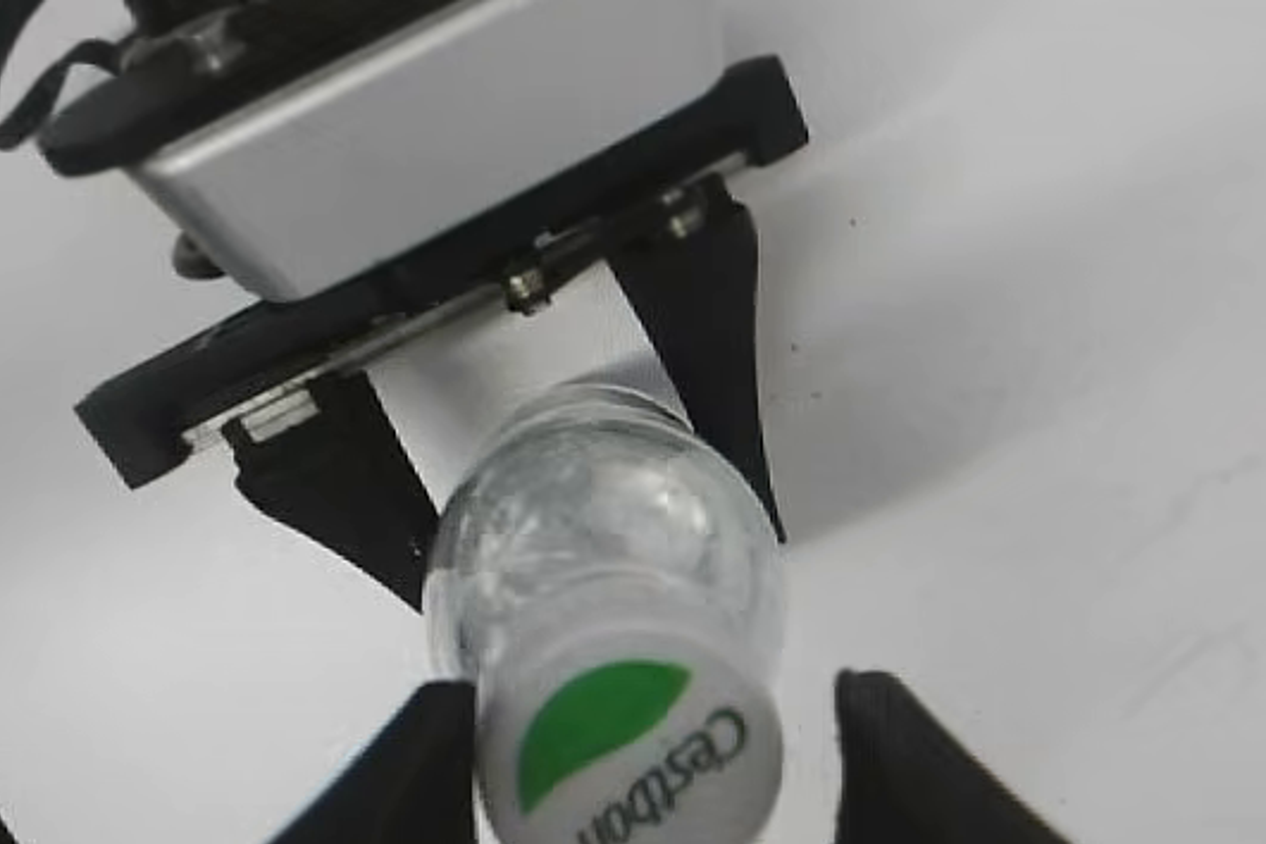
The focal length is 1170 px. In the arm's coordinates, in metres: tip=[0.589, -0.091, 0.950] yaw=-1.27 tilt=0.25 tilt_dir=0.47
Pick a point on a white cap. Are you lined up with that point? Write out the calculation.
White cap: pixel (625, 778)
Where the gripper would land: (662, 773)
Error right in the image ≈ -0.004 m
Error up in the image ≈ 0.002 m
Image right, in the arm's axes = (cos(yaw), sin(yaw)) = (cos(-1.27), sin(-1.27)) = (0.296, -0.955)
Image up, in the arm's axes = (-sin(yaw), cos(yaw)) = (0.955, 0.296)
Move = error right · image right + error up · image up = -0.004 · (0.296, -0.955) + 0.002 · (0.955, 0.296) = (0.001, 0.004) m
New position = tip + move = (0.589, -0.091) + (0.001, 0.004) = (0.590, -0.087) m
Distance to move = √(0.001² + 0.004²) = 0.004 m
Lined up (within 0.02 m)? 0.004 < 0.02, so yes
